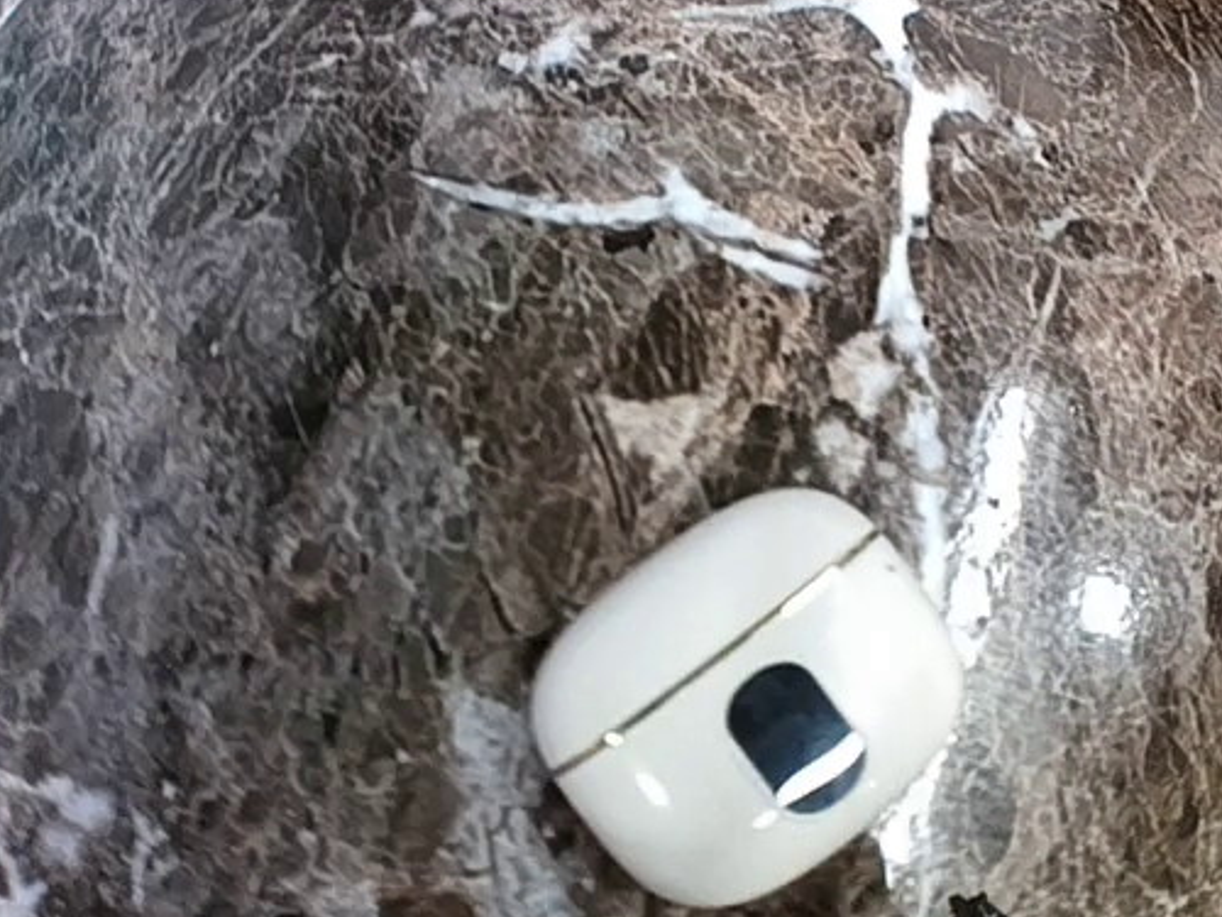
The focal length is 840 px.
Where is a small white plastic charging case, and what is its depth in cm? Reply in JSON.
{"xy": [746, 698], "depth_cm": 9.5}
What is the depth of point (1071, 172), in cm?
13.6
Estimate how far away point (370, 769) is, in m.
0.118
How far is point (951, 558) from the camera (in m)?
0.122
